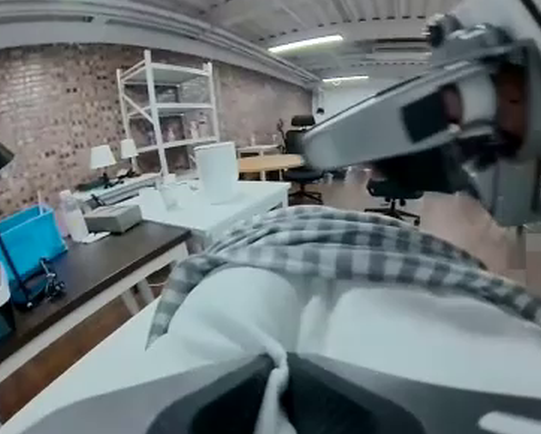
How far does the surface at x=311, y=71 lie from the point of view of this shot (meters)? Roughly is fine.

About 5.4 m

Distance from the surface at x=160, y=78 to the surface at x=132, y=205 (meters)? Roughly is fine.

About 2.5 m

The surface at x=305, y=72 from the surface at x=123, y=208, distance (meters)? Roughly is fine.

About 5.4 m

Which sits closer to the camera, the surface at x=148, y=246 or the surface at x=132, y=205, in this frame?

The surface at x=148, y=246

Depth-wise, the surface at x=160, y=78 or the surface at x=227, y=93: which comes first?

The surface at x=160, y=78

